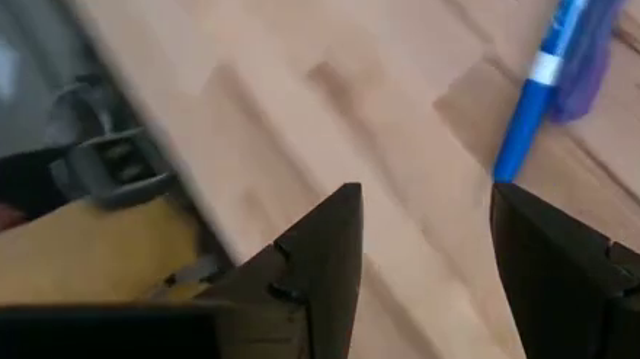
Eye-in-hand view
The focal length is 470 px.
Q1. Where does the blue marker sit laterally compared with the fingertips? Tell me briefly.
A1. About 49 mm right, I think.

